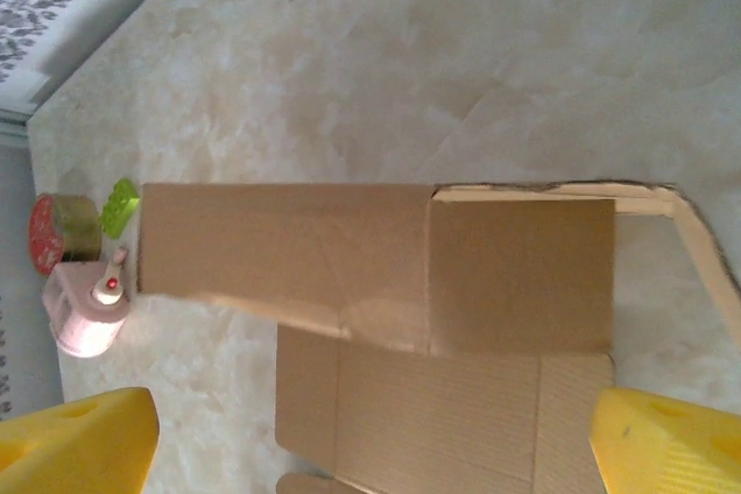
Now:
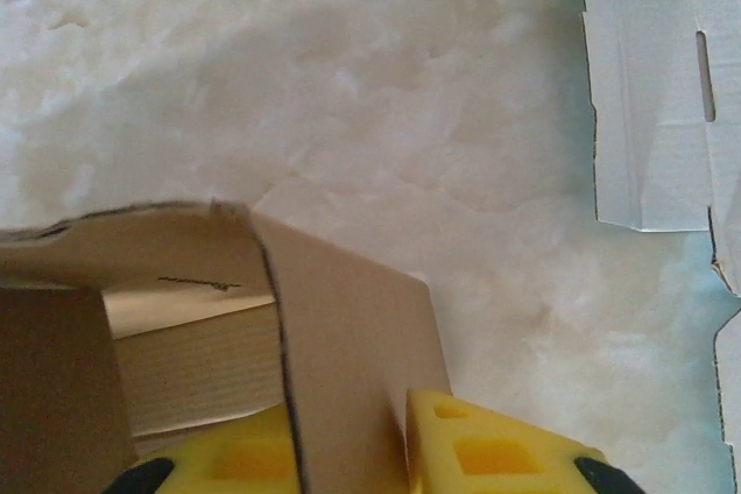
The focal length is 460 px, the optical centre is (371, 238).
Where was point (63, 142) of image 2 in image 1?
[313, 88]
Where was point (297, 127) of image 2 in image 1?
[498, 43]
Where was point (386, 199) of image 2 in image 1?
[582, 93]
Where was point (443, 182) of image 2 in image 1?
[636, 69]
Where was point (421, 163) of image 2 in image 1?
[614, 56]
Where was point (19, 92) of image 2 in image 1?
[276, 56]
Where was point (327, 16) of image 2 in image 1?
out of view
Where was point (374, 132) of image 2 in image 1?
[568, 35]
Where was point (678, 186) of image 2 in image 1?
out of view
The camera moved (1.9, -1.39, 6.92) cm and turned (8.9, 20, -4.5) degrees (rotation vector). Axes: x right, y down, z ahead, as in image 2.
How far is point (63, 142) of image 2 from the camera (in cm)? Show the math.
In image 1: (313, 88)
Lens distortion: small
Without the rotation = (313, 88) rotated by (-8.9, -20, 4.5) degrees = (152, 142)
Shift in x = 152 − 63 = 89 px
Pixels from centre = 152 − 371 = -219 px
Depth = (focal length × move right − pixels from centre × move ahead) ÷ shift = (460 × 1.9 − (-219) × 6.92) ÷ 89 = (874 − (-1515.48)) ÷ 89 = 2389.48 ÷ 89 = 26.8 cm
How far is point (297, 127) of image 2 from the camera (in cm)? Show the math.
In image 1: (498, 43)
Lens distortion: small
Without the rotation = (498, 43) rotated by (-8.9, -20, 4.5) degrees = (343, 132)
Shift in x = 343 − 297 = 46 px
Pixels from centre = 343 − 371 = -28 px
Depth = (focal length × move right − pixels from centre × move ahead) ÷ shift = (460 × 1.9 − (-28) × 6.92) ÷ 46 = (874 − (-193.76)) ÷ 46 = 1067.76 ÷ 46 = 23.2 cm
